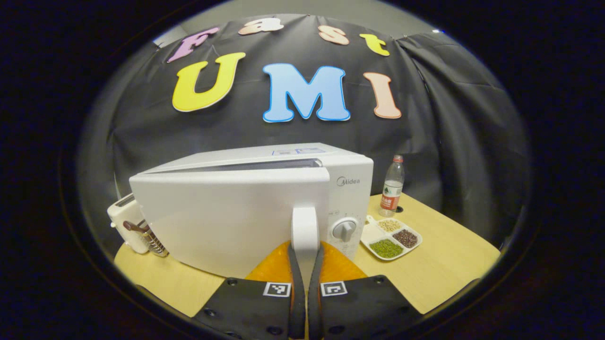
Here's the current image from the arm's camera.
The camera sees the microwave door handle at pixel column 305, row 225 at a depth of 13.0 cm.
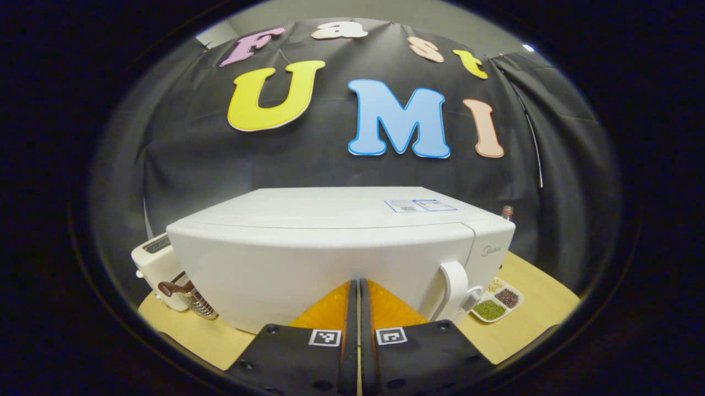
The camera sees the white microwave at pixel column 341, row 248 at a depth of 13.0 cm.
